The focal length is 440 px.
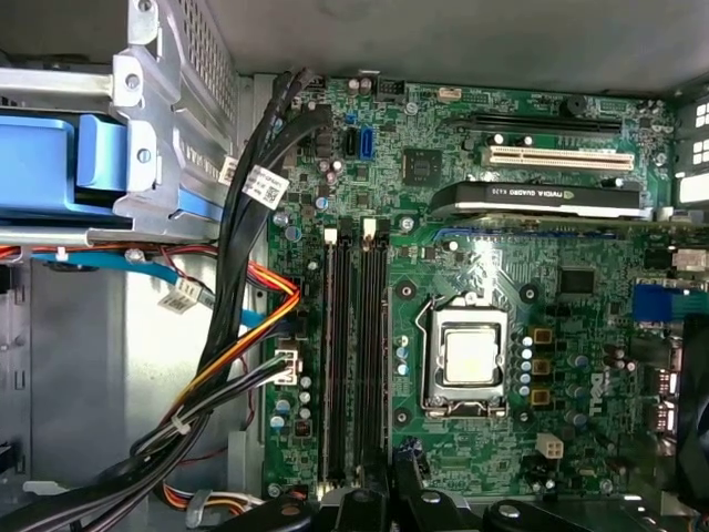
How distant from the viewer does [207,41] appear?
18.2 cm

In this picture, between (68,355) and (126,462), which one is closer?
(126,462)

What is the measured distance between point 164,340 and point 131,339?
0.065ft

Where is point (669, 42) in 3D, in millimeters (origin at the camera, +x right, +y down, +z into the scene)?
(147, -106, 201)

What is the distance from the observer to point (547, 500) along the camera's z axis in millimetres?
271

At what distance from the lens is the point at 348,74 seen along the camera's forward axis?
246 mm

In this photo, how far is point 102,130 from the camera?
0.099 metres

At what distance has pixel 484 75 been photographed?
244mm

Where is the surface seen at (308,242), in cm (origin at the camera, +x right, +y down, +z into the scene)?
(-2.5, -1.7, 25.0)

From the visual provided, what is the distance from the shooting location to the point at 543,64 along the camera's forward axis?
0.747ft

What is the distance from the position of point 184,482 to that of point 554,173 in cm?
28.7

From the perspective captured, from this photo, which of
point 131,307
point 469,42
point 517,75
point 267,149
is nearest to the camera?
point 267,149

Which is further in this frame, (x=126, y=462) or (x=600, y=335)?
(x=600, y=335)

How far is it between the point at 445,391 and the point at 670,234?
161mm

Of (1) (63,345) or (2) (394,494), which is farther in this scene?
(1) (63,345)

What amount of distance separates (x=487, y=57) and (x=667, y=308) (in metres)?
0.175

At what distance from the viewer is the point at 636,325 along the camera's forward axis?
0.872ft

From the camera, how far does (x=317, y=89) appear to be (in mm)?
243

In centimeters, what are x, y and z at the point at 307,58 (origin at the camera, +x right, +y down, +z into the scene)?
(-2.4, -11.2, 22.9)

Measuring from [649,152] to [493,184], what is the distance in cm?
14.7

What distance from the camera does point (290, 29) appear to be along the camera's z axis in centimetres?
20.1

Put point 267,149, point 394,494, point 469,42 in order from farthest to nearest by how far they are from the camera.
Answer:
point 469,42 → point 267,149 → point 394,494

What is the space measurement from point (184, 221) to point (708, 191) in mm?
276
